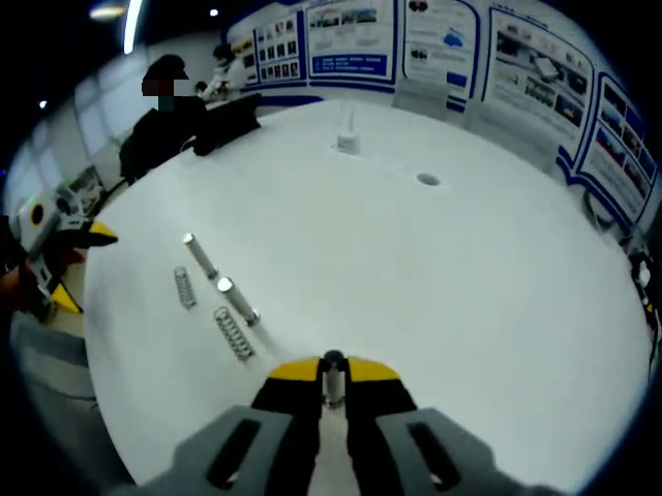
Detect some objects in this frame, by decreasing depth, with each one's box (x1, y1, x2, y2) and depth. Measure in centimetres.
gray chair: [392, 79, 451, 121]; 128.4 cm
black laptop: [193, 94, 262, 156]; 46.2 cm
metal spring: [174, 267, 197, 309]; 18.2 cm
metal spring: [214, 307, 254, 361]; 17.0 cm

